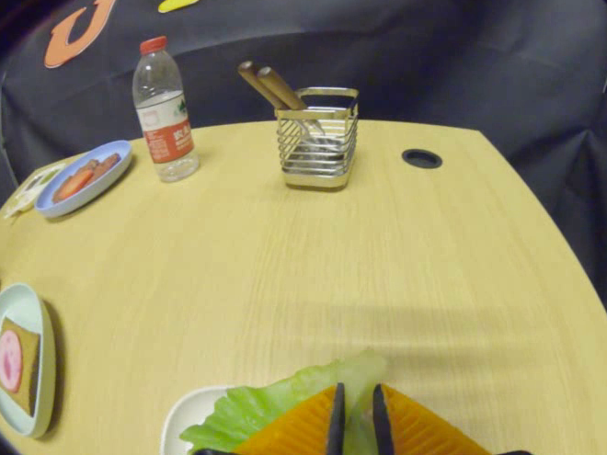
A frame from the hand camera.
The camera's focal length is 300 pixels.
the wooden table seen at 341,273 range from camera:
23cm
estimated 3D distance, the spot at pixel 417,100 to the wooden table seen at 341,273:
54cm
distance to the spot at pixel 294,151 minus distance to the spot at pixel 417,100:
-26cm
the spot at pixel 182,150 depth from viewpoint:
37cm
